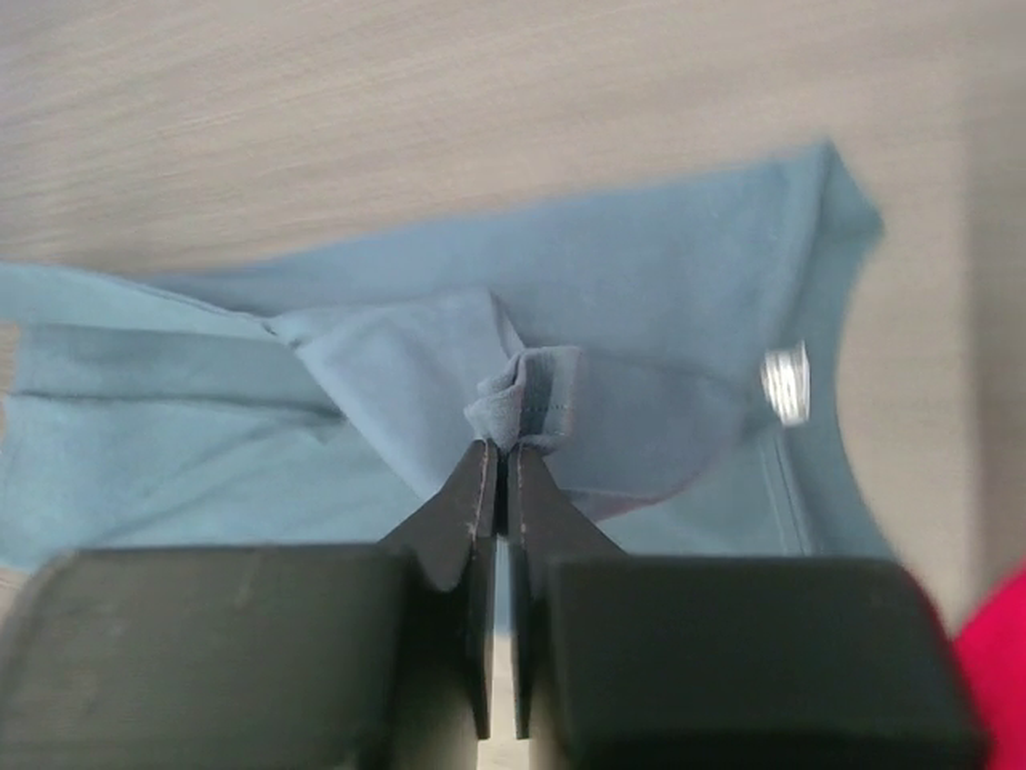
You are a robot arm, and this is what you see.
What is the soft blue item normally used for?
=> Wearing as clothing
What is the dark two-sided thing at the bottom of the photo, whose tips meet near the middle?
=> A gripper
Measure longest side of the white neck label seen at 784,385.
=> 3.3cm
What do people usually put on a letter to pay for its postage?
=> A stamp
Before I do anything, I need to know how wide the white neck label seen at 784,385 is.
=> 2.0cm
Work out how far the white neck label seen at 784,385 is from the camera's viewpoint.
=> 27.6cm
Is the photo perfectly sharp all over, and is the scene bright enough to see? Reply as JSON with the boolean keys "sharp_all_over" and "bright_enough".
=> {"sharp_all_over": false, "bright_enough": true}
